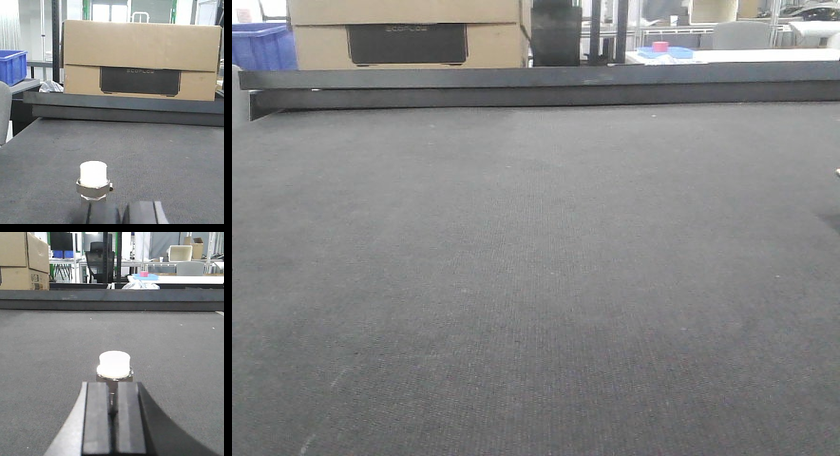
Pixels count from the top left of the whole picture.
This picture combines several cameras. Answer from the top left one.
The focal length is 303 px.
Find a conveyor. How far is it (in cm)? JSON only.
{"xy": [223, 185], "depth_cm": 52.5}
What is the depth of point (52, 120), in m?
0.932
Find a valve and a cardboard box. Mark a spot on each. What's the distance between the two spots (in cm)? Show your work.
Valve: at (93, 180), depth ≈ 37.6 cm
Cardboard box: at (141, 60), depth ≈ 88.4 cm
Gap across the image ≈ 29.1 cm
Depth gap = 88.4 − 37.6 = 50.8 cm
Total distance = √(gap across the image² + depth gap²) = √(29.1² + 50.8²) = 58.5 cm
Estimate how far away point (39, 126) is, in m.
0.862
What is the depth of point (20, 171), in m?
0.556
